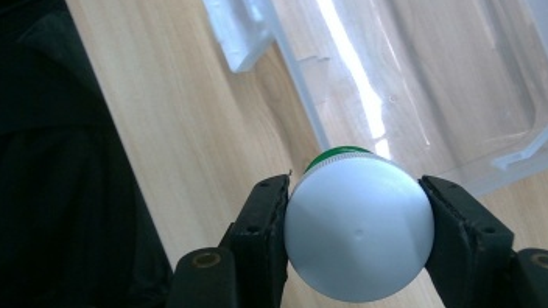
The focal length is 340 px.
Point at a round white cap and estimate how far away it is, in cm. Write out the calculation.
Location: (358, 224)
Endpoints: (359, 153), (359, 301)
Apparent size = 301 - 153 = 148 px
Real size ≈ 3.9 cm
Depth = focal length · real size / apparent size = 340 · 3.9 / 148 = 9.0 cm
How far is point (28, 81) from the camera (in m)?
0.31
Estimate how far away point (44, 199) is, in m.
0.30
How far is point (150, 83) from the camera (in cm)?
27.7
